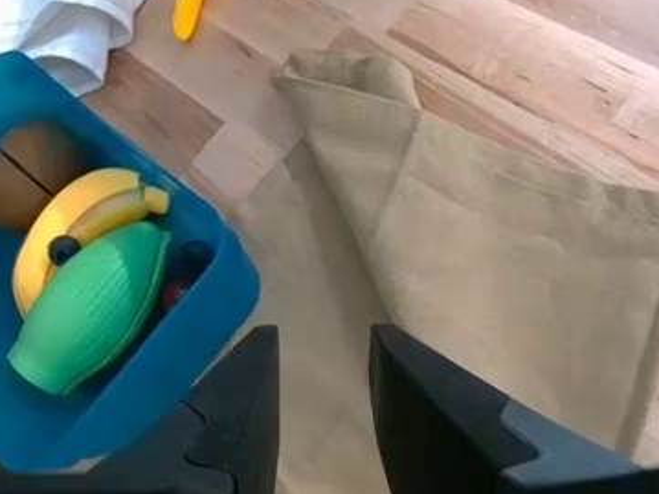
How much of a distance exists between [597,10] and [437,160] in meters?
0.110

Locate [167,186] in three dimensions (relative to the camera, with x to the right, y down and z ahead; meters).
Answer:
(-0.072, -0.027, 0.261)

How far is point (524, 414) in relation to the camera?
73 millimetres

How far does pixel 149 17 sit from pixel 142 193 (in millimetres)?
139

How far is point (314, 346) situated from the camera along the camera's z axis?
0.892 ft

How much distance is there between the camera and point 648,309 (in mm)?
245

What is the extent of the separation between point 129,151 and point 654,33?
24.7 cm

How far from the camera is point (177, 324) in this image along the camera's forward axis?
0.226 metres

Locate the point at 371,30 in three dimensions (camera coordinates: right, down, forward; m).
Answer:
(0.022, -0.115, 0.321)

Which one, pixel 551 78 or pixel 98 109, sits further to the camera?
pixel 98 109

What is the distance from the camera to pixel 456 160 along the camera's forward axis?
27.3 cm

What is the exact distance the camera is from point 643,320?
244 millimetres

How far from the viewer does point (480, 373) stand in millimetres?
247

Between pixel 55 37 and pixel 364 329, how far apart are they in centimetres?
24.8

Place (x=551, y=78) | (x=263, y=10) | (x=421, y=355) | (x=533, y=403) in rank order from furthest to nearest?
(x=263, y=10)
(x=551, y=78)
(x=533, y=403)
(x=421, y=355)

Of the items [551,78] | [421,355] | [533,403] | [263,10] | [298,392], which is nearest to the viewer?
[421,355]

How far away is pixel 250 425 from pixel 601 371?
0.210 m

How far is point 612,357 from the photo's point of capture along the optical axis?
0.797ft

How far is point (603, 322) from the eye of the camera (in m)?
0.248

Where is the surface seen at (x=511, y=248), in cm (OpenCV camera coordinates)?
(7.7, 0.1, 26.4)

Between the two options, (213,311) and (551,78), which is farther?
(551,78)

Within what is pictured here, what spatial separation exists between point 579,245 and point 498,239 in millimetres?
32
